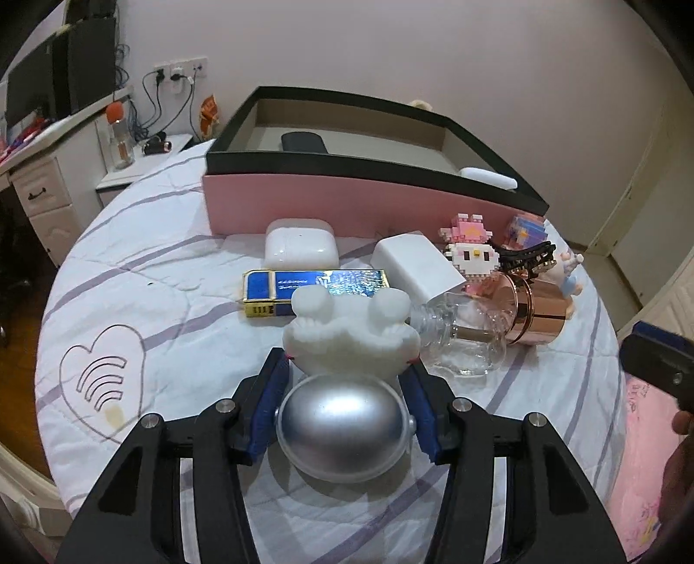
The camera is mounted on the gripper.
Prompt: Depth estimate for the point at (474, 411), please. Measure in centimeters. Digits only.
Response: 6.9

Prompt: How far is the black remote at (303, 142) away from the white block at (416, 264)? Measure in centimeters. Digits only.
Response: 18.1

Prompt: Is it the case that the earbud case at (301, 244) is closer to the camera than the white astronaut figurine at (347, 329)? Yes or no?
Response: no

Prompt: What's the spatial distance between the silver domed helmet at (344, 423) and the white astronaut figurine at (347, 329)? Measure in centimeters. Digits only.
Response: 3.2

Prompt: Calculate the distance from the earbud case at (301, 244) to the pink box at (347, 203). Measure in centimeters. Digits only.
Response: 4.2

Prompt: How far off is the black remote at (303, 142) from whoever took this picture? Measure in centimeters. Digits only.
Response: 24.4

